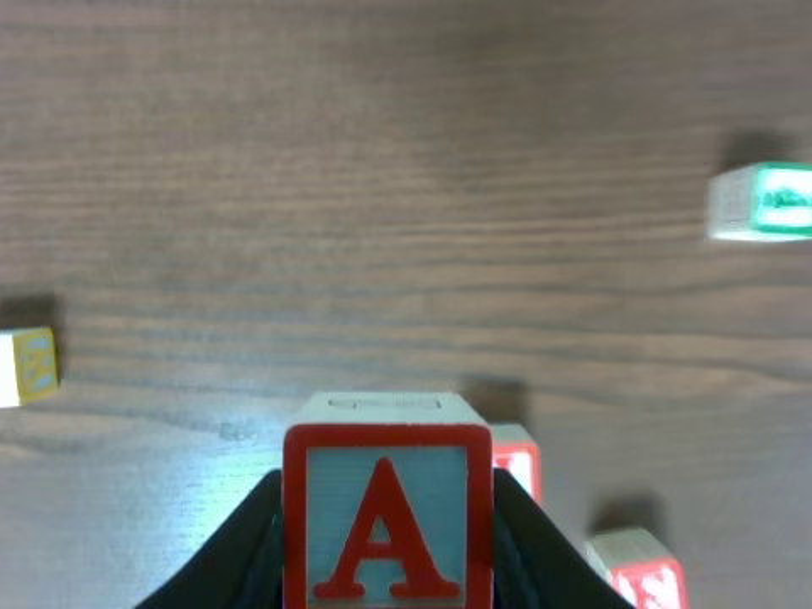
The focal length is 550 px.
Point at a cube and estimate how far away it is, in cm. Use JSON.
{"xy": [388, 472], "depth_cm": 7.7}
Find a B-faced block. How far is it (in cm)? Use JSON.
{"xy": [516, 454], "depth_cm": 23.0}
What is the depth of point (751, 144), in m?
0.25
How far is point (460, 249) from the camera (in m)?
0.26
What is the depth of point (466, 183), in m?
0.25
